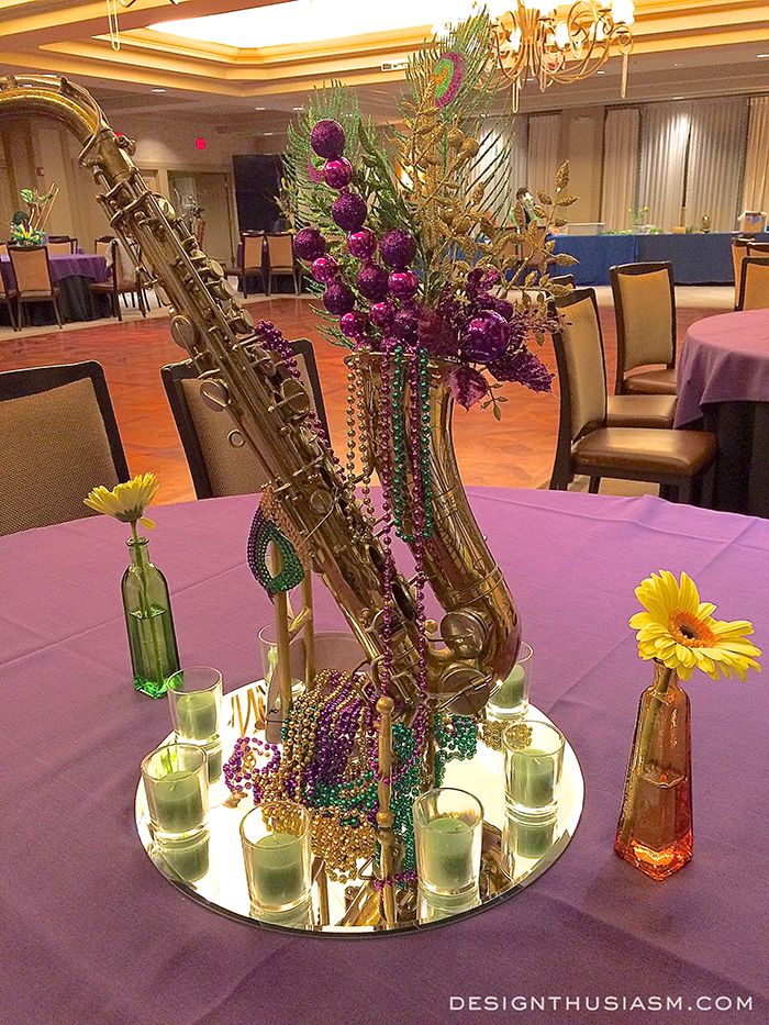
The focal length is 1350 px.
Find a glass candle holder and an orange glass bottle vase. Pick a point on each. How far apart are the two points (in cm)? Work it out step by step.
Glass candle holder: at (277, 856), depth ≈ 84.6 cm
Orange glass bottle vase: at (658, 781), depth ≈ 87.1 cm
Offset in the image plane ≈ 24.8 cm
Depth offset = 87.1 - 84.6 = 2.5 cm
Total distance = sqrt(offset in the image plane^2 + depth offset^2) = sqrt(24.8^2 + 2.5^2) = 24.9 cm
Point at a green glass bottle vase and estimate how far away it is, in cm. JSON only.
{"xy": [148, 622], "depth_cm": 112.2}
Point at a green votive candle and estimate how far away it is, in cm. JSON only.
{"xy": [447, 853], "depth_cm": 85.4}
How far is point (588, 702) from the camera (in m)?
1.078
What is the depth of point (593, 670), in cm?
112.8
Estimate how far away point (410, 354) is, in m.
0.832
